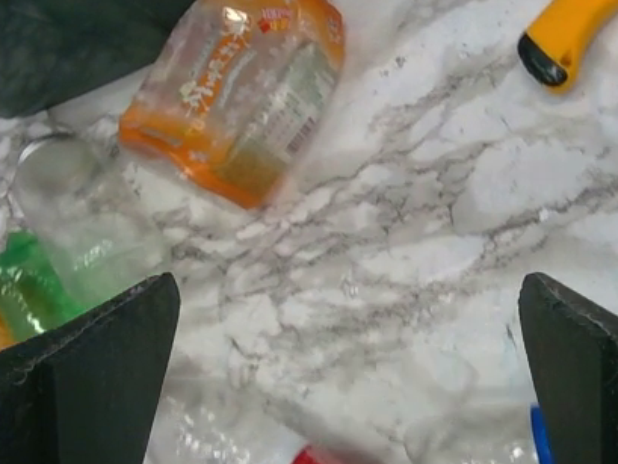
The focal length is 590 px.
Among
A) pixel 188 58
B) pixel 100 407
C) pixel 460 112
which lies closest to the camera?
pixel 100 407

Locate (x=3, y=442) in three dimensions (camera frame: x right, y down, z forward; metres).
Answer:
(-0.042, 0.029, 0.086)

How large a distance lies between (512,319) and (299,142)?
0.553ft

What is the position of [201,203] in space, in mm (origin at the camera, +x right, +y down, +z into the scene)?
(-76, -21, 432)

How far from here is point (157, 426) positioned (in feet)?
1.24

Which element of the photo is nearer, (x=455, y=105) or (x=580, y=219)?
(x=580, y=219)

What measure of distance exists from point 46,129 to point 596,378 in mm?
536

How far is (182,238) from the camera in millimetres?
437

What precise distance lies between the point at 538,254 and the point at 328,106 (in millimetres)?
167

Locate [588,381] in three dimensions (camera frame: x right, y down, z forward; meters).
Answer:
(0.048, 0.026, 0.098)

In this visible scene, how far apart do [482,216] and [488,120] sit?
57mm

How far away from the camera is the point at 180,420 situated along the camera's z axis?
0.37 metres

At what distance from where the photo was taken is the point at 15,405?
8.9 cm

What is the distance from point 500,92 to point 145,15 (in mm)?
243

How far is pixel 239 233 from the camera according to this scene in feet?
1.35

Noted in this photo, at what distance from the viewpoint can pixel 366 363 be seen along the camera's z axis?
13.69 inches

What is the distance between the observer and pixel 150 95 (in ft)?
1.32

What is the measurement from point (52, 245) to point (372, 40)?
251 mm

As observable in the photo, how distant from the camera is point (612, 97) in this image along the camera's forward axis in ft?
0.97

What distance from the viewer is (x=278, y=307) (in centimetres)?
38.5

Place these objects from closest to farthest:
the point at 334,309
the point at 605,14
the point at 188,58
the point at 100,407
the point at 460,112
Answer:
the point at 100,407 → the point at 605,14 → the point at 460,112 → the point at 334,309 → the point at 188,58

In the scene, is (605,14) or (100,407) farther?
(605,14)

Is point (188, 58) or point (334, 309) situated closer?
point (334, 309)
